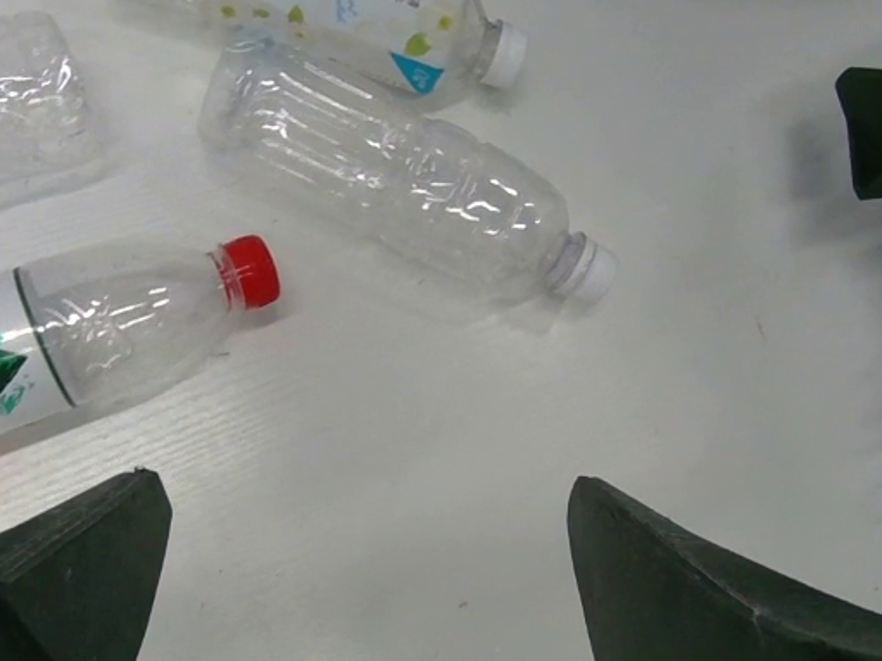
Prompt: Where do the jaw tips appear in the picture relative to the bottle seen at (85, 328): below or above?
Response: Below.

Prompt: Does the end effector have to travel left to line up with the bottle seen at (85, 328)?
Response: Yes.

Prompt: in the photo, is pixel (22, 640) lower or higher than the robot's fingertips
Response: Lower.

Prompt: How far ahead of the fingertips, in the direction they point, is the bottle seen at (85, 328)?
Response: 13 cm.

